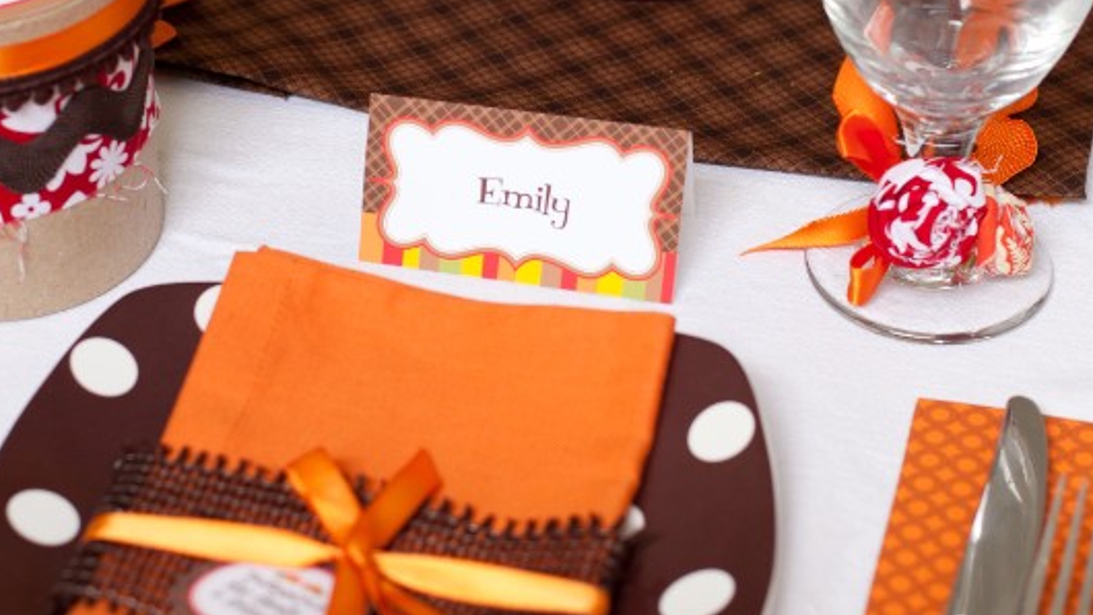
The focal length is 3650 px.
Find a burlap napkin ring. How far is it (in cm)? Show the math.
Location: (349, 566)
Edge pixels: (85, 529), (609, 605)
Apparent size = √((609 − 85)² + (605 − 529)²) = 529 px
Real size ≈ 13.1 cm
Depth = focal length × real size / apparent size = 3650 × 13.1 / 529 = 90.4 cm
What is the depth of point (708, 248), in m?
1.047
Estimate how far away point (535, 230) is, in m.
1.021
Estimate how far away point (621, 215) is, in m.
1.017
